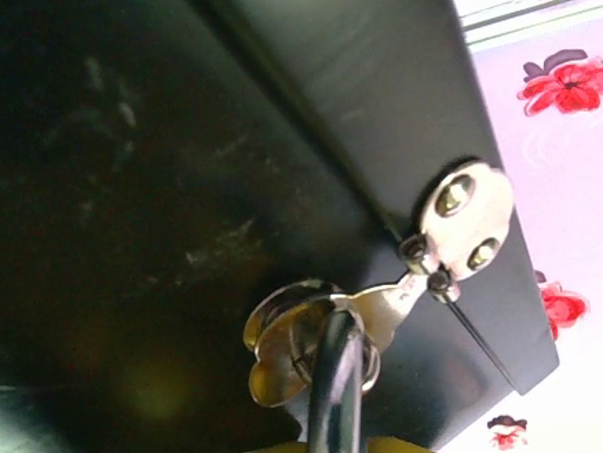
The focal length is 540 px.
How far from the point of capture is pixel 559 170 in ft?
2.059

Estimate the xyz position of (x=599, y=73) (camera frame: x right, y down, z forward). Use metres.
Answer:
(0.355, -0.182, 0.635)

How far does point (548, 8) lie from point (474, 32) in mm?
90

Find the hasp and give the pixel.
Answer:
[463, 216]

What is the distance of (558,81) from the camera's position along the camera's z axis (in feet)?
2.148

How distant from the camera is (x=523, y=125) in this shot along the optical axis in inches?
25.99

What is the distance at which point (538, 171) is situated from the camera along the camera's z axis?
638 mm

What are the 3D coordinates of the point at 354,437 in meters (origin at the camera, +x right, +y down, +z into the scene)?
(0.006, 0.025, 0.062)

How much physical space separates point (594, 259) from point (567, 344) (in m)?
0.100

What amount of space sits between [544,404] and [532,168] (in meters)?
0.275

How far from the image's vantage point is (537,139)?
25.53 inches

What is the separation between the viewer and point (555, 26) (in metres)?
0.668

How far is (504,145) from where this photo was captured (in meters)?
0.666

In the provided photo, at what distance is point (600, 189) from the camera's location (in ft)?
1.972
